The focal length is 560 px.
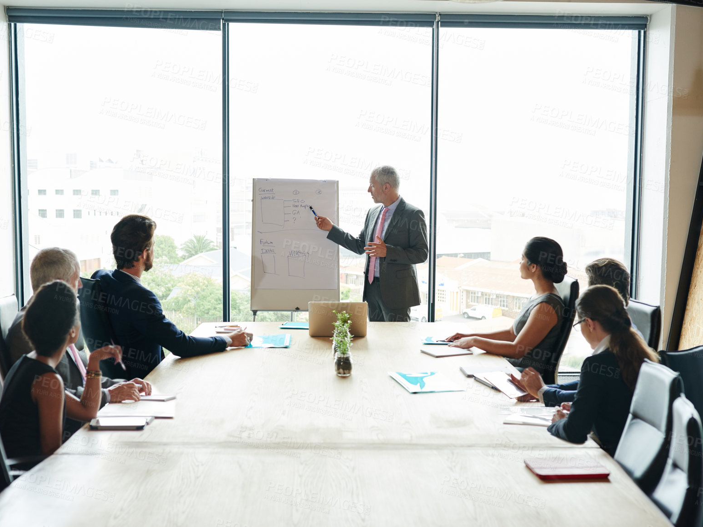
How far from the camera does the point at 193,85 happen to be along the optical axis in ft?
14.5

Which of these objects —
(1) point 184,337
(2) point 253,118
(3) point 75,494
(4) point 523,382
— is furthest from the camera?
(2) point 253,118

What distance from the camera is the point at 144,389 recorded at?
200 centimetres

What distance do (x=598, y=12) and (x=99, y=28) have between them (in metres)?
3.96

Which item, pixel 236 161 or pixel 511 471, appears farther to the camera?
pixel 236 161

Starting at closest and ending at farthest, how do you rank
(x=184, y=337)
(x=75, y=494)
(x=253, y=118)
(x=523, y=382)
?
(x=75, y=494), (x=523, y=382), (x=184, y=337), (x=253, y=118)

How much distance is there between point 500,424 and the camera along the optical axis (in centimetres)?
178

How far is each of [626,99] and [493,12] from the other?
1.33 m

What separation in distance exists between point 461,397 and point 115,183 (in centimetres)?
355

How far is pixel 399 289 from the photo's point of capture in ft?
13.3

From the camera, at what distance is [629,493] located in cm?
133

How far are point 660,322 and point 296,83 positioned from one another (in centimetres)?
315

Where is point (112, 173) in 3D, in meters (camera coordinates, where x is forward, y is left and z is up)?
(4.47, 1.93, 0.73)

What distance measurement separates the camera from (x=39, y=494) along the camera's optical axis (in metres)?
1.26

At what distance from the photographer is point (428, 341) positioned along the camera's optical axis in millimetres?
2874

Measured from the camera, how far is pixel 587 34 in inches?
181

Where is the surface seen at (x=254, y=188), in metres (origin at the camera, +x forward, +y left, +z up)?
(4.29, 0.75, 0.58)

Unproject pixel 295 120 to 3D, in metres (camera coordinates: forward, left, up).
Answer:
(4.49, 0.46, 1.15)

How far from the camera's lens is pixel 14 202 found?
444 centimetres

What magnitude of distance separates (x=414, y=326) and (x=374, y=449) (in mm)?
1842

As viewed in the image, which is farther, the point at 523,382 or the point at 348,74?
the point at 348,74

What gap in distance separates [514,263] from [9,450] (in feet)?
12.6
